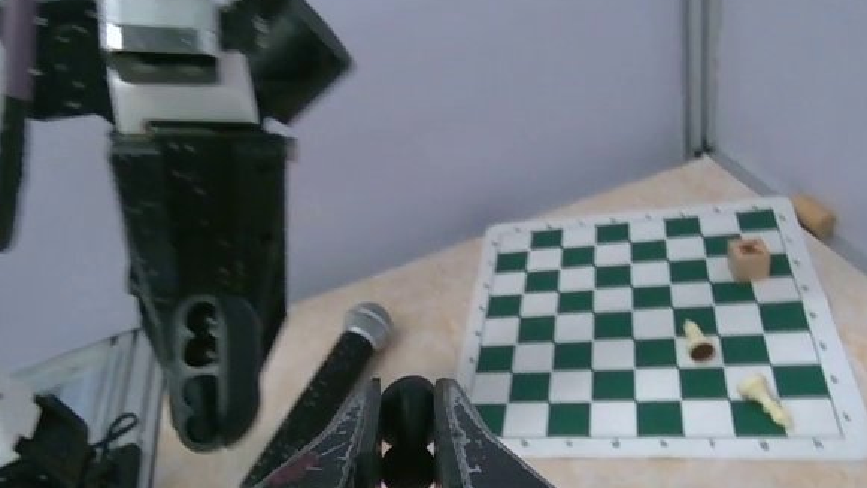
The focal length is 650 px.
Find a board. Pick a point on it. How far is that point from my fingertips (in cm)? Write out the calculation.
Where the fingertips would meet: at (412, 393), depth ≈ 14.9 cm
Board: at (585, 382), depth ≈ 58.1 cm
Ahead = object depth - fingertip depth = 58.1 - 14.9 = 43.2 cm
Right of the fingertips ≈ 14.4 cm
Down from the fingertips ≈ 5.0 cm
Total distance = sqrt(ahead^2 + right^2 + down^2) = sqrt(43.2^2 + 14.4^2 + 5.0^2) = 45.8 cm
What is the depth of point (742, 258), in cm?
60.8
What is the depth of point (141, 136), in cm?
27.6
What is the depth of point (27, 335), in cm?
79.9
